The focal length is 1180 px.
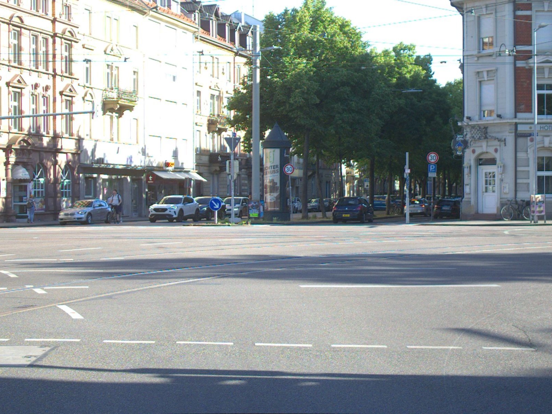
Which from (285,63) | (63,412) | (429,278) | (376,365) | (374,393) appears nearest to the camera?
(63,412)

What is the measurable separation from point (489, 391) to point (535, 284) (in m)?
9.26

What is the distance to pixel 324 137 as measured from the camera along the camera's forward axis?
74.3 meters

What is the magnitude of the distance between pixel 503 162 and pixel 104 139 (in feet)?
98.3

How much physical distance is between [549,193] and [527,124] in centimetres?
354

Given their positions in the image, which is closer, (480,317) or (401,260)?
(480,317)

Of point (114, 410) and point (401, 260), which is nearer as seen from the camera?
point (114, 410)

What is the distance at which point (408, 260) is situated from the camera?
22.5 metres

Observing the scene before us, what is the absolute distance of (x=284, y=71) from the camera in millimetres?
68728

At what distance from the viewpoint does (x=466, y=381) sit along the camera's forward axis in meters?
9.17

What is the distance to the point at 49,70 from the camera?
234 feet

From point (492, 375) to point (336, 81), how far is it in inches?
2354

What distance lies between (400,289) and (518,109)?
42.6 m

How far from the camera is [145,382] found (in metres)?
8.88

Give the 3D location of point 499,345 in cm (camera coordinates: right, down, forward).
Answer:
(211, 130, 1123)

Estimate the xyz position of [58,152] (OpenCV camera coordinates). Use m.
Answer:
(-13.41, -3.31, 72.50)

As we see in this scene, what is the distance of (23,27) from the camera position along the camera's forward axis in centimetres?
6789

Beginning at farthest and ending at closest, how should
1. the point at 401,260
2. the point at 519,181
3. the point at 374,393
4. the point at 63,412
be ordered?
the point at 519,181, the point at 401,260, the point at 374,393, the point at 63,412

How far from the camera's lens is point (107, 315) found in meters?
13.0

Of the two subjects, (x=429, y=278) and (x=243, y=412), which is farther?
(x=429, y=278)

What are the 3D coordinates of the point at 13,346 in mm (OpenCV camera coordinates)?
(-2350, 1245, 10541)

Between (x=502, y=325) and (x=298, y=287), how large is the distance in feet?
15.3

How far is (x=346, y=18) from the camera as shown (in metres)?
69.5
